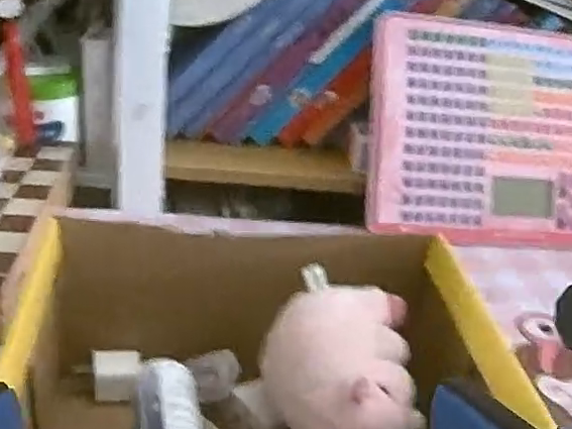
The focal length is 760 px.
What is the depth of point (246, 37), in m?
0.75
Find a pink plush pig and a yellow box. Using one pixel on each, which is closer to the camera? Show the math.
Pink plush pig: pixel (335, 376), depth ~ 36.3 cm
Yellow box: pixel (111, 285), depth ~ 46.0 cm
Compare the depths: 36.3 < 46.0
Closer: pink plush pig
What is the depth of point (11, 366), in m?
0.32
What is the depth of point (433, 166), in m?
0.71
